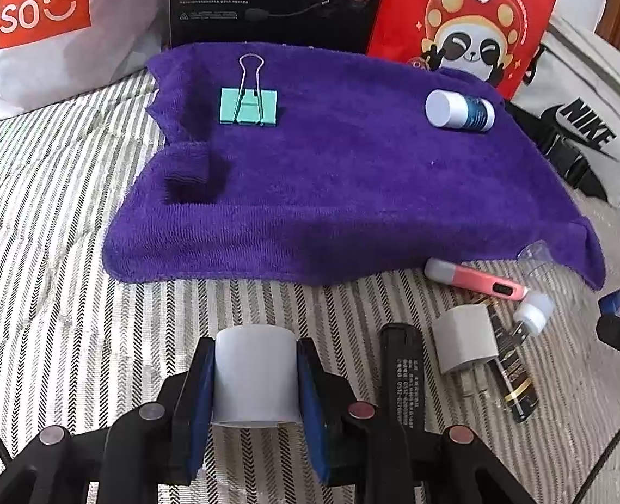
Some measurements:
Query: the point at (143,68) or the point at (4,284) nearer to camera
Result: point at (4,284)
Query: For my depth test, please say which of the point at (93,241) and the point at (340,404) is the farther object.
Result: point at (93,241)
Query: Camera-to-point at (132,314) range (m)?
Result: 0.142
Query: Okay, the point at (439,194) versus the point at (441,219): which one's closer to the camera?
Result: point at (441,219)
